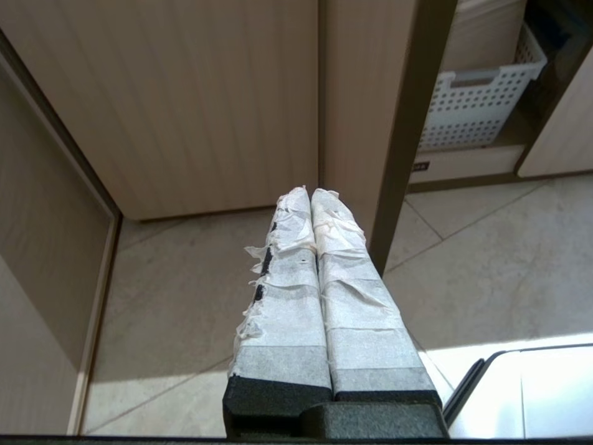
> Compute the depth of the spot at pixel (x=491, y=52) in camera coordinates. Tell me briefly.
The depth is 30.0 inches.
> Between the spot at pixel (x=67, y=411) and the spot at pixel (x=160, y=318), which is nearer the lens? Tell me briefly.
That's the spot at pixel (x=67, y=411).
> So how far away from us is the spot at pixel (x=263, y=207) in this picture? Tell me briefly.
Looks like 36.6 inches.
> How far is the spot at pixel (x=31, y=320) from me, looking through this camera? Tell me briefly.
I'd say 22.8 inches.
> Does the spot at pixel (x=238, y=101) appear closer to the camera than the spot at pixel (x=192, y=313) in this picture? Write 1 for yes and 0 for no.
1
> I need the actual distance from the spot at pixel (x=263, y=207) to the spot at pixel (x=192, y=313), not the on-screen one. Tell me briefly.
I get 11.2 inches.
